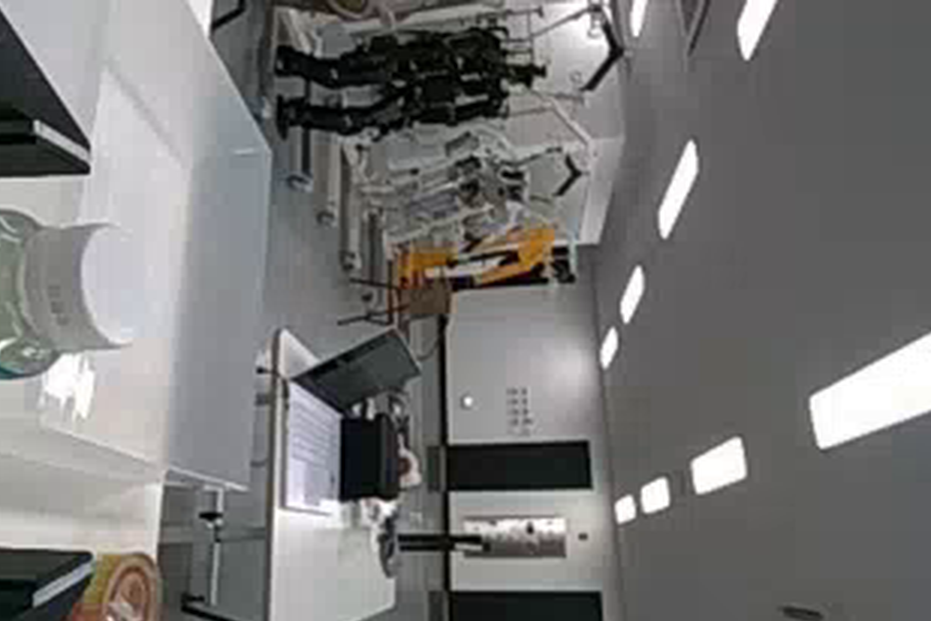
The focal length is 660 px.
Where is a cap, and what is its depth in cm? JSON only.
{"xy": [82, 272], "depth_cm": 19.3}
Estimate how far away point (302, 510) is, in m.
1.295
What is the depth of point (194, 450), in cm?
56.9
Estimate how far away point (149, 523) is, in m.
0.563
